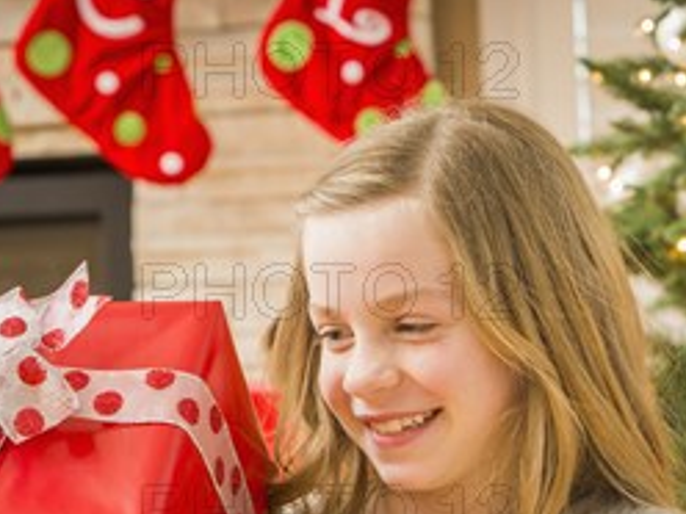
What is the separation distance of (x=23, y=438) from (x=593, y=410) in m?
0.37

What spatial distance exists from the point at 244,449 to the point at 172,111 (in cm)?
158

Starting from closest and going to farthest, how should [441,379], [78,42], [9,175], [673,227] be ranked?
[441,379] < [673,227] < [78,42] < [9,175]

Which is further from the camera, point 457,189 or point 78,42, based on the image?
point 78,42

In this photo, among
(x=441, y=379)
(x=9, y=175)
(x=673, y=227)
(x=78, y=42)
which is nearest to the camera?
(x=441, y=379)

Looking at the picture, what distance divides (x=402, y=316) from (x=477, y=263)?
6cm

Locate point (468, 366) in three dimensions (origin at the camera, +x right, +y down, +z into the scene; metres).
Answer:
(0.08, 0.07, 1.17)

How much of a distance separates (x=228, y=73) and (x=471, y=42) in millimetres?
419

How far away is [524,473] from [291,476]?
175mm

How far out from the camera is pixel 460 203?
1196 millimetres

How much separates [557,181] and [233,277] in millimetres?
1890

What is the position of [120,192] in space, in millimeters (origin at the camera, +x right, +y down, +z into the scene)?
(-390, -113, 3256)

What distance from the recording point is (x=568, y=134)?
3.11 m

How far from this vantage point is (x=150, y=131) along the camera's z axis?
274cm

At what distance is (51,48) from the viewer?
106 inches

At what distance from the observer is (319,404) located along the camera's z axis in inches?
52.1

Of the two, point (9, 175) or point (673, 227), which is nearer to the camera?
point (673, 227)

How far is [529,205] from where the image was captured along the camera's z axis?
123 cm

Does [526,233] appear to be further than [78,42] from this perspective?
No

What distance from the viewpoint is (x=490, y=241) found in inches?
47.1

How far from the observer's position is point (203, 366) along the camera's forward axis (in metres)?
1.15

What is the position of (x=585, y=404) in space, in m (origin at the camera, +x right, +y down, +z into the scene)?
(0.16, 0.10, 1.21)

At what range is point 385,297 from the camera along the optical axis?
1157 millimetres
